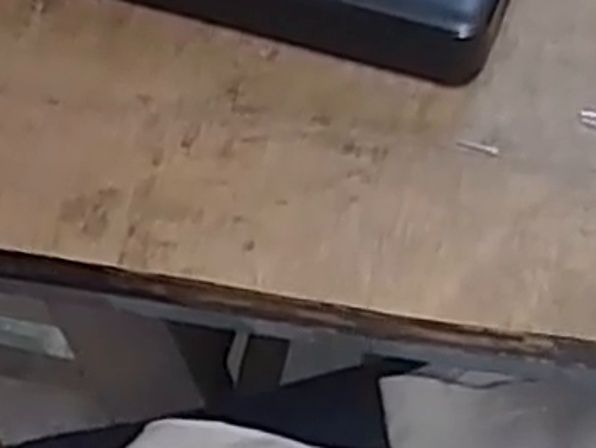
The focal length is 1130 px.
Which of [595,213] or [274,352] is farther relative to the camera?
[274,352]

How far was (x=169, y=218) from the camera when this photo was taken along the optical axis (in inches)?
12.03

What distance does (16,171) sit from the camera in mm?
318

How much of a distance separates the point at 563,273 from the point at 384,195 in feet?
0.171

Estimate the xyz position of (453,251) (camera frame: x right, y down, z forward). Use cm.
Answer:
(4.1, 0.7, 29.8)

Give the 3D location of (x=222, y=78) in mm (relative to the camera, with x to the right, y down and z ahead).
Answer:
(-22, -43, 334)

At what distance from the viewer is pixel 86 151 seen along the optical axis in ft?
1.056

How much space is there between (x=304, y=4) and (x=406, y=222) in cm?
7.3

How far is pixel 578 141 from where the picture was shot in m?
0.316

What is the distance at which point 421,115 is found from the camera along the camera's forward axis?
0.324m

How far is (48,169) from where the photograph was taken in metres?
0.318

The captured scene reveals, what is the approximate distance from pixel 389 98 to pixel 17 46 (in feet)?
0.377

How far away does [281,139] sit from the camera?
0.321 metres

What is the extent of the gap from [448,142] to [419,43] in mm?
30

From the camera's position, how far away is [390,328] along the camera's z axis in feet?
0.962

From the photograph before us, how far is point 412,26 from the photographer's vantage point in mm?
317

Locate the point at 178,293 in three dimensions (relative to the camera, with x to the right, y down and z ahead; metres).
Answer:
(-0.032, 0.018, 0.303)

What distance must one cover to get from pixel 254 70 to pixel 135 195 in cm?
5.5
